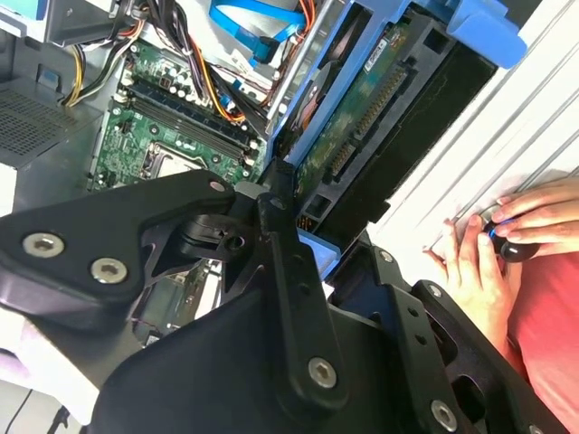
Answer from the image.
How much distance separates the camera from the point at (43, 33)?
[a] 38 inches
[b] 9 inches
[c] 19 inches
b
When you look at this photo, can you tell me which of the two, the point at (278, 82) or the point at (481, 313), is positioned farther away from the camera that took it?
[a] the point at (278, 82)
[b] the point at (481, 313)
b
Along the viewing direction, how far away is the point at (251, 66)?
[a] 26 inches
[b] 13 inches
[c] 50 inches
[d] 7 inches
b
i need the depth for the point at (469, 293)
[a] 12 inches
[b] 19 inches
b
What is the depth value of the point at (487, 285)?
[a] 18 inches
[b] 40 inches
a
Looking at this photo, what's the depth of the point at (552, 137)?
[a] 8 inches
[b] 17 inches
b
